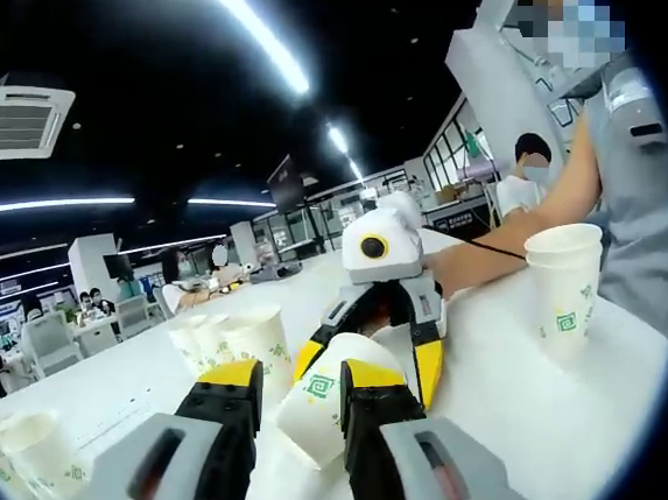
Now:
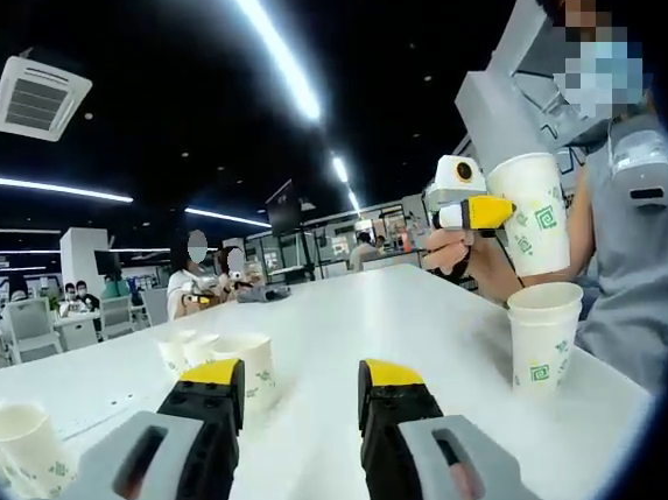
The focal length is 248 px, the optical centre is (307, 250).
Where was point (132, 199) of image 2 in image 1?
[133, 200]
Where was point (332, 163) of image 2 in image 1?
[330, 135]
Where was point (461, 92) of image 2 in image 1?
[450, 52]
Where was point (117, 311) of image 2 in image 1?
[133, 312]
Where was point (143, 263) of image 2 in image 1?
[154, 261]
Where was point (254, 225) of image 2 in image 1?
[259, 206]
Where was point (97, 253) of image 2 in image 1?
[106, 258]
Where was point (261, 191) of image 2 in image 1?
[262, 172]
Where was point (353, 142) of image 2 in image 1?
[349, 112]
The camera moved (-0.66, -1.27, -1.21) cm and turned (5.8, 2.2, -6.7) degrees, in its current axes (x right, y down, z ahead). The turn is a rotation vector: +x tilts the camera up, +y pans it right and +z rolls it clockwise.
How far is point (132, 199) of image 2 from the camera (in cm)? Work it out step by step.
In image 1: (133, 200)
Lens distortion: too large to triangulate
Estimated depth: about 382.1 cm
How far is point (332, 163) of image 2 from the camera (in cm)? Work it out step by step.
In image 1: (330, 135)
Lens distortion: too large to triangulate
Estimated depth: about 442.8 cm
